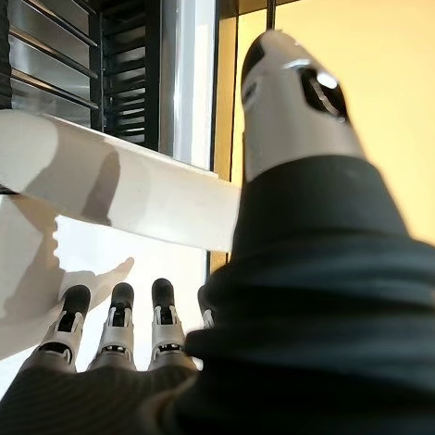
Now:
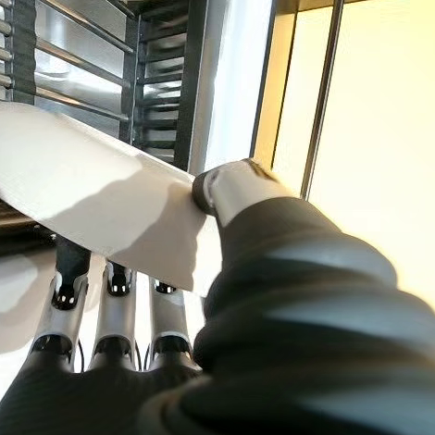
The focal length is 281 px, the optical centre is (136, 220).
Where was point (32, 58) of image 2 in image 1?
[6, 44]
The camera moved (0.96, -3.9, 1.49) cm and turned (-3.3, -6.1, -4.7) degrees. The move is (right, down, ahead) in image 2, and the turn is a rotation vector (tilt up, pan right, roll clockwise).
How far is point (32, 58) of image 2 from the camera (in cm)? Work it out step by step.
Same point in image 1: (6, 44)
Lens distortion: small
Corrected for the turn = (6, 44) rotated by (3.3, 6.1, 4.7) degrees = (52, 19)
Disparity in y = 19 - 58 = -39 px
Pixels from centre = 19 - 220 = -201 px
Depth = (focal length * move down - pixels from centre * move ahead) / disparity = (281 * (-3.9) - (-201) * 1.49) / (-39) = (-1095.9 - (-299.49)) / (-39) = -796.41 / (-39) = 20.4 cm
